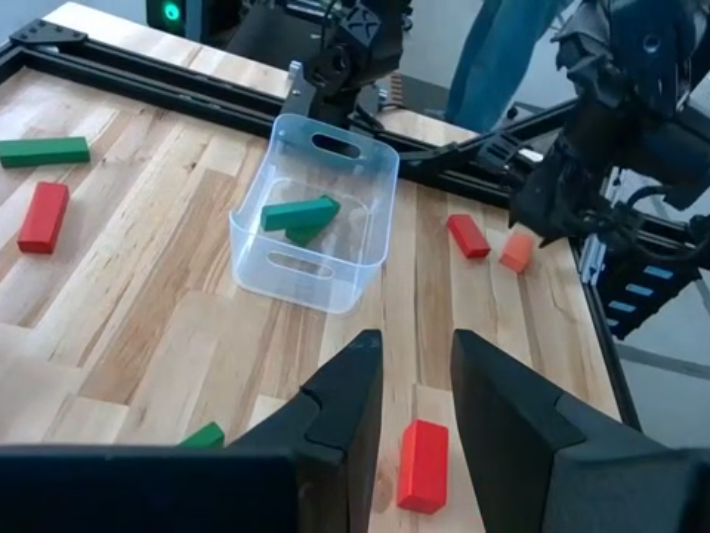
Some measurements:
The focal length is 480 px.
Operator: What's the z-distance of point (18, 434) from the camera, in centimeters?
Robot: The camera is 32.8 centimeters from point (18, 434).
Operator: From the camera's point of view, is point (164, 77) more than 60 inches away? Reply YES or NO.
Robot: NO.
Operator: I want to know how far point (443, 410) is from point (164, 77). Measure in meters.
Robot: Somewhere around 0.533 meters.
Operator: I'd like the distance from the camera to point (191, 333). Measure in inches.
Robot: 16.2 inches or so.
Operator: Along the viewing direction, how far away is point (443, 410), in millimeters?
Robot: Depth: 422 millimeters.
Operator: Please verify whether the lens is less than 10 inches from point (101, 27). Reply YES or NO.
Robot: NO.
